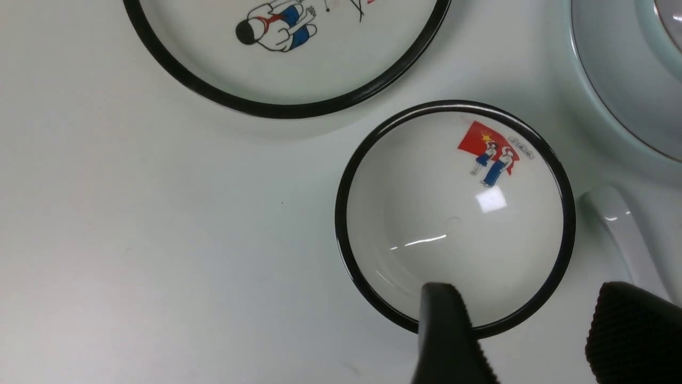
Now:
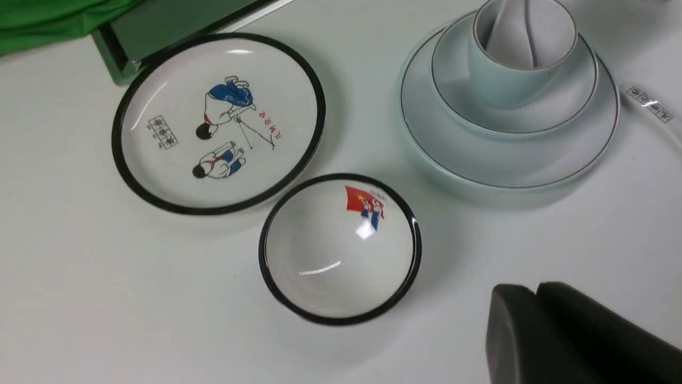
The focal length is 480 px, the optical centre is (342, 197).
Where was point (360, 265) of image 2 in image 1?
[457, 227]
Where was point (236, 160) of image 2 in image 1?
[303, 26]
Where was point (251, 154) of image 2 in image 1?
[326, 21]
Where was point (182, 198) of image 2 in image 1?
[217, 74]
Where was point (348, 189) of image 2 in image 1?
[476, 125]
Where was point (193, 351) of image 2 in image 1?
[216, 291]
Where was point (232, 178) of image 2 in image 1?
[293, 56]
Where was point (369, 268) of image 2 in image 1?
[468, 235]
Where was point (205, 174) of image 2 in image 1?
[255, 39]
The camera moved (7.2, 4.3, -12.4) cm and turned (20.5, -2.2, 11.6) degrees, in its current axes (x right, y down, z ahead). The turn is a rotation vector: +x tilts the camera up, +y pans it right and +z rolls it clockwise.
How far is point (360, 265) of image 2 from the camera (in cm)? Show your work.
Same point in image 1: (457, 227)
Lens distortion: small
Without the rotation = (457, 227) rotated by (-20.5, 2.2, -11.6) degrees = (510, 382)
Disparity in x = 510 - 360 = 150 px
Pixels from centre = 510 - 342 = 168 px
Depth = (focal length · move right - pixels from centre · move ahead) / disparity = (480 · 7.2 - 168 · (-12.4)) / 150 = (3456 - (-2083.2)) / 150 = 5539.2 / 150 = 36.9 cm
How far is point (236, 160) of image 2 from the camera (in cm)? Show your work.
Same point in image 1: (303, 26)
Lens distortion: small
Without the rotation = (303, 26) rotated by (-20.5, 2.2, -11.6) degrees = (308, 212)
Disparity in x = 308 - 236 = 72 px
Pixels from centre = 308 - 342 = -34 px
Depth = (focal length · move right - pixels from centre · move ahead) / disparity = (480 · 7.2 - (-34) · (-12.4)) / 72 = (3456 - 421.6) / 72 = 3034.4 / 72 = 42.1 cm
